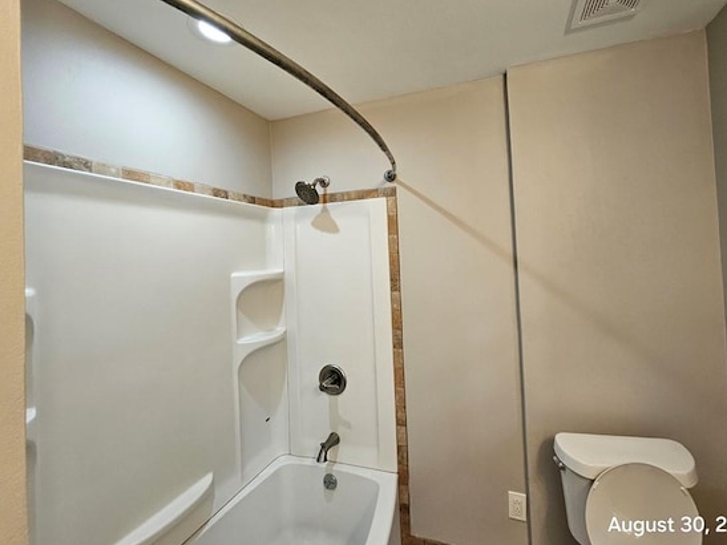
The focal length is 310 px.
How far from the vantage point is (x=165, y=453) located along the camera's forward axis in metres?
1.22

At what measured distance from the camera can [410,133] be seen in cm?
154

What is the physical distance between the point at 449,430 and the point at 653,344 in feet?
2.98

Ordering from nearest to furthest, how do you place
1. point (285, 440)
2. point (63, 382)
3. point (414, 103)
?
1. point (63, 382)
2. point (414, 103)
3. point (285, 440)

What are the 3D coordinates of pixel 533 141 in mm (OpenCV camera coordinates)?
(733, -563, 1277)

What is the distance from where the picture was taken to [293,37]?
44.9 inches

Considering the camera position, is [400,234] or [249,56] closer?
[249,56]

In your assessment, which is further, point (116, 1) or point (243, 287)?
point (243, 287)

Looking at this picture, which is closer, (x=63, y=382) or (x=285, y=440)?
(x=63, y=382)

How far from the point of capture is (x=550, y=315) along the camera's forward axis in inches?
50.3

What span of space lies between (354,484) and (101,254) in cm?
147

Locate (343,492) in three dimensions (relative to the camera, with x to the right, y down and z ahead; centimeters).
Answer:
(-9, 110, 163)

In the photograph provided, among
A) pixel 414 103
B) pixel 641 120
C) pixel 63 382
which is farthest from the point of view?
pixel 414 103

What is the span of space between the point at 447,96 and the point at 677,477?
1705 mm

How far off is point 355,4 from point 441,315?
125 centimetres

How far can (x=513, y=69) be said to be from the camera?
1299mm

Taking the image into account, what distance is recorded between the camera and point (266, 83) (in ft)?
4.73

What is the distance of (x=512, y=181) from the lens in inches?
52.1

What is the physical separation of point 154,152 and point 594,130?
5.70ft

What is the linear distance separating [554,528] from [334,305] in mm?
1362

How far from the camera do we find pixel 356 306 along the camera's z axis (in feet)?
5.45

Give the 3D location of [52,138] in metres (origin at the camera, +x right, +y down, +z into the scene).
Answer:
(-0.90, -0.39, 0.96)

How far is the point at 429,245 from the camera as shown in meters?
1.51
